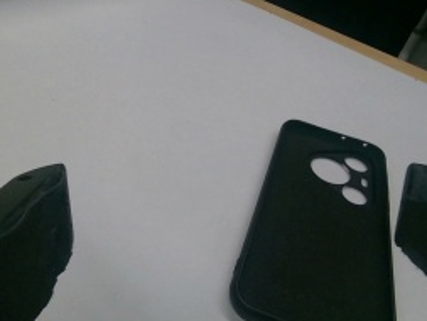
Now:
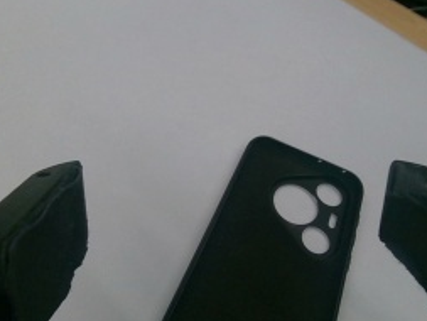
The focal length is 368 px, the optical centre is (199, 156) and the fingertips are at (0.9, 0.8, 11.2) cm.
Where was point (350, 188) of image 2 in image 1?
[373, 158]
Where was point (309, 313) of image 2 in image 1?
[364, 246]
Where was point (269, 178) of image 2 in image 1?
[304, 151]
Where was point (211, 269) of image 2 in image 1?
[273, 214]
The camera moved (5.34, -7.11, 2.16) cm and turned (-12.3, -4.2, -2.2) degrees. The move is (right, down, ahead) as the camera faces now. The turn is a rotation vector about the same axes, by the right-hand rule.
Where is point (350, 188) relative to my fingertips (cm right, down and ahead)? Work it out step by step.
Match in image 1: (373, 158)
Lens distortion: small
Without the rotation = (373, 158) rotated by (12.3, 4.2, 2.2) degrees = (413, 84)
Parallax in y = 84 - 188 = -104 px
Pixels from centre = 84 - 156 = -72 px
Depth = (focal length * move down - pixels from centre * move ahead) / parallax = (368 * (-7.11) - (-72) * 2.16) / (-104) = (-2616.48 - (-155.52)) / (-104) = -2460.96 / (-104) = 23.7 cm
Right of the camera = (x - centre x) * depth / focal length = (350 - 199) * 23.7 / 368 = 9.7 cm
Down from the camera = (y - centre y) * depth / focal length = (188 - 156) * 23.7 / 368 = 2.1 cm
From the fingertips = (right, down, depth) - fingertips = (9.7, 2.1, 23.7) - (0.9, 0.8, 11.2) = (8.8, 1.3, 12.5) cm
Between the fingers? no
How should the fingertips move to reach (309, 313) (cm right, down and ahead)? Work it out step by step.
Match in image 1: (364, 246)
Lens distortion: small
Without the rotation = (364, 246) rotated by (12.3, 4.2, 2.2) degrees = (390, 174)
Parallax in y = 174 - 313 = -139 px
Pixels from centre = 174 - 156 = 18 px
Depth = (focal length * move down - pixels from centre * move ahead) / parallax = (368 * (-7.11) - 18 * 2.16) / (-139) = (-2616.48 - 38.88) / (-139) = -2655.36 / (-139) = 19.1 cm
Right of the camera = (x - centre x) * depth / focal length = (309 - 199) * 19.1 / 368 = 5.7 cm
Down from the camera = (y - centre y) * depth / focal length = (313 - 156) * 19.1 / 368 = 8.1 cm
From the fingertips = (right, down, depth) - fingertips = (5.7, 8.1, 19.1) - (0.9, 0.8, 11.2) = (4.8, 7.3, 7.9) cm
Between the fingers? no
